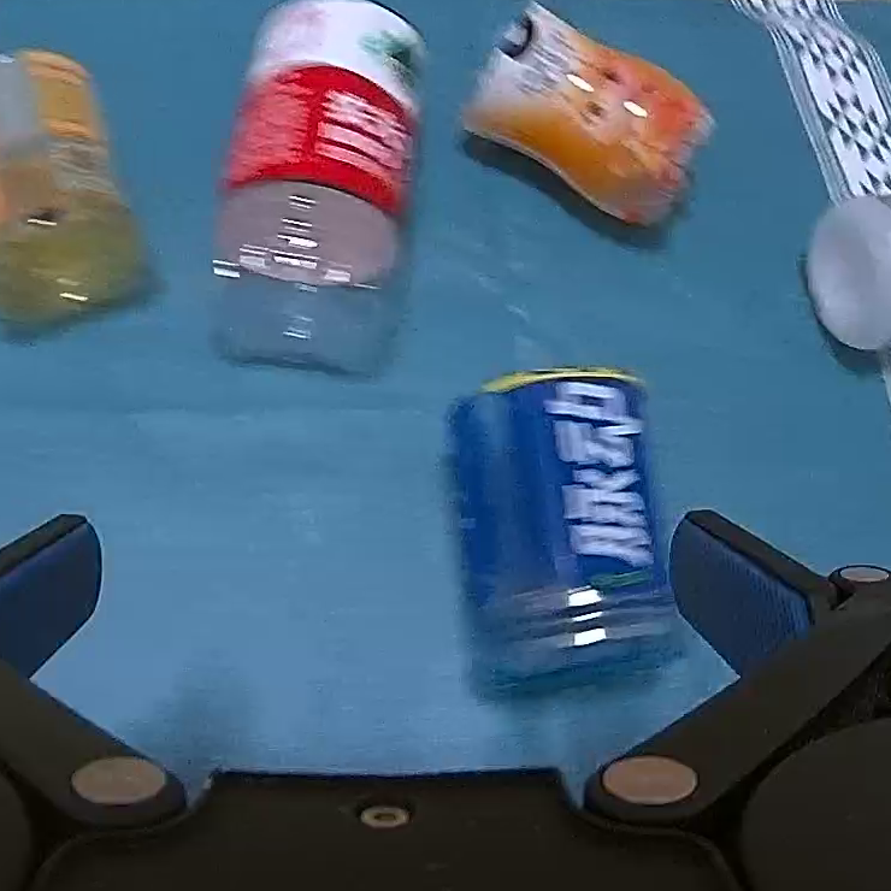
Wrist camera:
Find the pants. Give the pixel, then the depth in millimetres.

not in the image

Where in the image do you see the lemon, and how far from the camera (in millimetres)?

no lemon in view

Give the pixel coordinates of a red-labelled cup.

<318, 182>

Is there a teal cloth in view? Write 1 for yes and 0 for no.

1

